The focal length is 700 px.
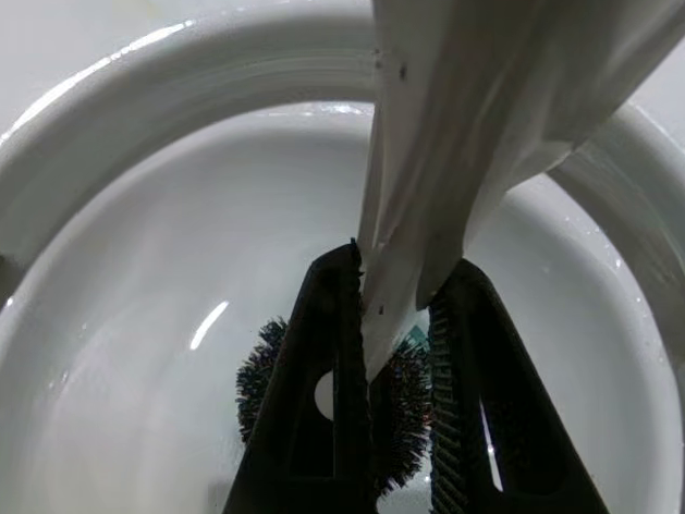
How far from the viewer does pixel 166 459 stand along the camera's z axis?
346 mm

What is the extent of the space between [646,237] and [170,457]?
242mm

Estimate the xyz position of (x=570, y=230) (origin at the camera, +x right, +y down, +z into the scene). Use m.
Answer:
(0.097, -0.011, 0.304)

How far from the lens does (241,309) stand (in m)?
0.360

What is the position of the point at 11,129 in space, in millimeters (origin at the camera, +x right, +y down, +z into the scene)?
(-107, -41, 227)

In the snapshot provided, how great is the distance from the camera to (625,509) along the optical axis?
11.30 inches

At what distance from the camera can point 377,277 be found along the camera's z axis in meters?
0.117

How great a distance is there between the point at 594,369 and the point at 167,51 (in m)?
0.221

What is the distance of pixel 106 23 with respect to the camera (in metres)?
0.236

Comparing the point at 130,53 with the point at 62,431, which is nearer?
the point at 130,53

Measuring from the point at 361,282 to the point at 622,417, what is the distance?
0.224 meters

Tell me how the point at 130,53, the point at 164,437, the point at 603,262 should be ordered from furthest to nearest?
the point at 164,437
the point at 603,262
the point at 130,53

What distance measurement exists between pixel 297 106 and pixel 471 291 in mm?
201

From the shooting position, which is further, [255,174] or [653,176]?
[255,174]

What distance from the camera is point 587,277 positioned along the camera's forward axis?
306 millimetres

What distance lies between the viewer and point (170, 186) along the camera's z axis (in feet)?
0.994

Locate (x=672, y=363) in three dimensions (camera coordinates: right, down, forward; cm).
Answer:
(13.5, 4.4, 28.8)

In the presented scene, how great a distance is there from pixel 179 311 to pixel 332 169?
0.333 ft

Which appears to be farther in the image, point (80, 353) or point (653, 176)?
point (80, 353)

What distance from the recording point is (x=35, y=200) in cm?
25.2

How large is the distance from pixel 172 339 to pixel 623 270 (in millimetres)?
209

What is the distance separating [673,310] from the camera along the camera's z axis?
278 millimetres

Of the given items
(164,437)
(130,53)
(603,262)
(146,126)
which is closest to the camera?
(130,53)
